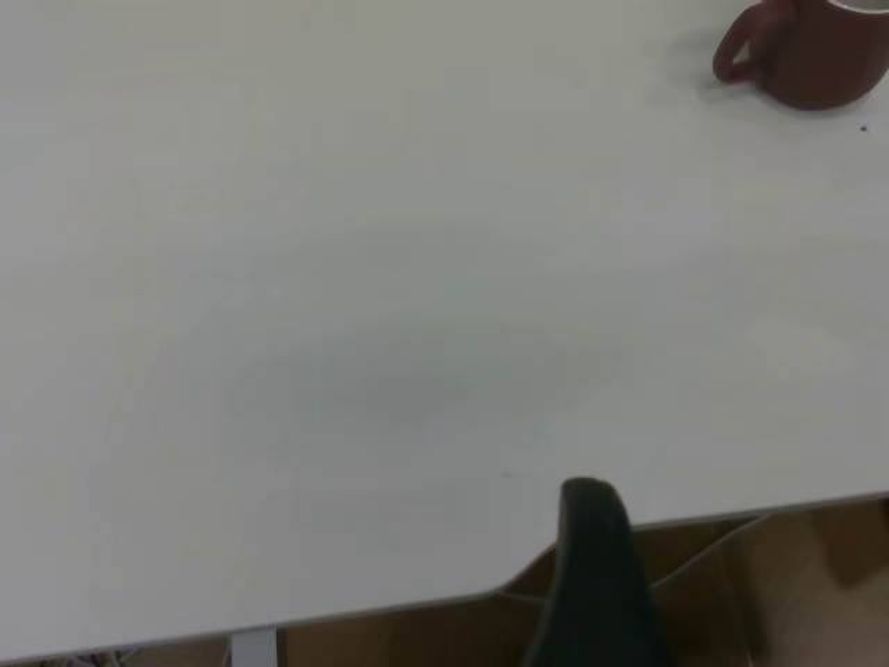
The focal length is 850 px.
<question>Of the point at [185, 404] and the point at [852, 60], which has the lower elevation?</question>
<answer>the point at [185, 404]</answer>
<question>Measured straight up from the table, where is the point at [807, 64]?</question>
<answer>about 39 mm</answer>
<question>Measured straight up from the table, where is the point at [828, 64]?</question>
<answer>about 43 mm</answer>
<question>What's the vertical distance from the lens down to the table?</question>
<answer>about 457 mm</answer>
